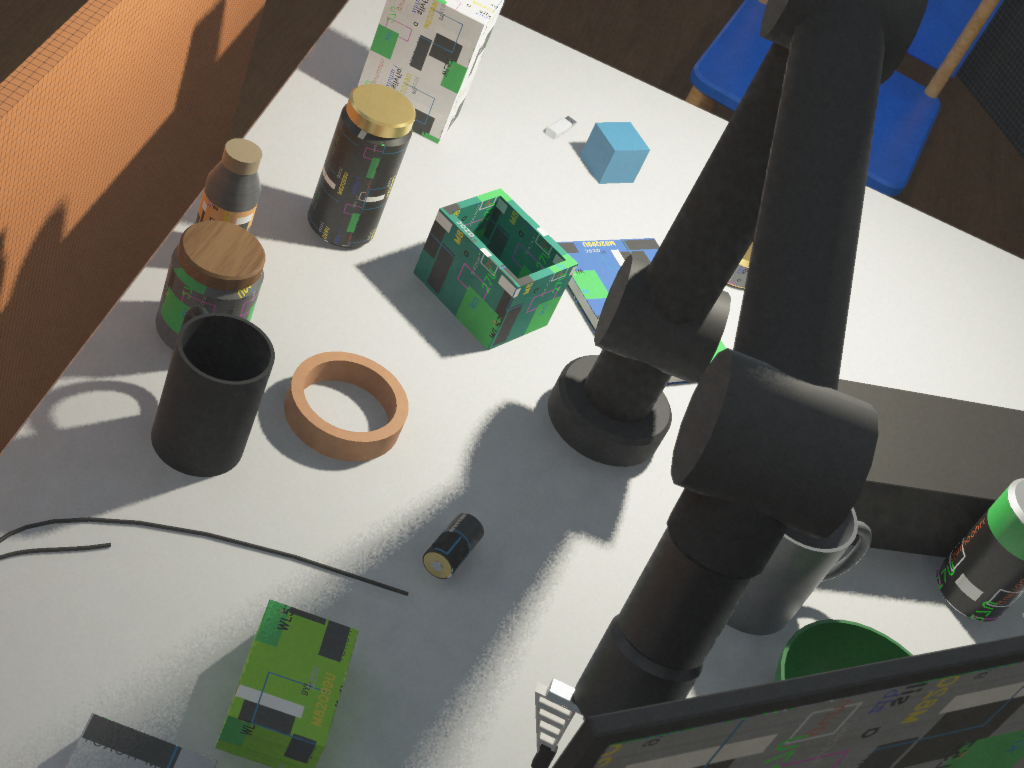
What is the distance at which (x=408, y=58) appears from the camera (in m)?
1.49

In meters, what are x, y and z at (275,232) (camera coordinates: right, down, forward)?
(-0.208, -0.133, 1.364)

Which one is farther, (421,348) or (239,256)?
(421,348)

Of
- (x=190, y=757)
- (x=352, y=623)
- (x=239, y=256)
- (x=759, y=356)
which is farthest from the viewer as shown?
(x=239, y=256)

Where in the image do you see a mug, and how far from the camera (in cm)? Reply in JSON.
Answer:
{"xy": [206, 405], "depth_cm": 109.4}

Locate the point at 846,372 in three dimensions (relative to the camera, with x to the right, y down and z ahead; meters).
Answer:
(0.326, -0.011, 1.510)

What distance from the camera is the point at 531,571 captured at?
1.20 meters

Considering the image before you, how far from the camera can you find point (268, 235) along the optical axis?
4.455ft

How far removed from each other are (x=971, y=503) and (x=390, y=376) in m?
0.50

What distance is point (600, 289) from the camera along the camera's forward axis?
1.45 metres

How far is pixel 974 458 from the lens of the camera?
53.00 inches

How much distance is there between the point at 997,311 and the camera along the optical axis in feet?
5.51

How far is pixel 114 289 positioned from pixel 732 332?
70.3cm

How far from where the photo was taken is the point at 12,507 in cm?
107.3

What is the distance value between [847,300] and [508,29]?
93.4 centimetres

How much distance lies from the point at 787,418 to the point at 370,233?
64.9 centimetres

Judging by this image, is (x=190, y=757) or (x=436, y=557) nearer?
(x=190, y=757)

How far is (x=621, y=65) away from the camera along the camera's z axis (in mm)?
3647
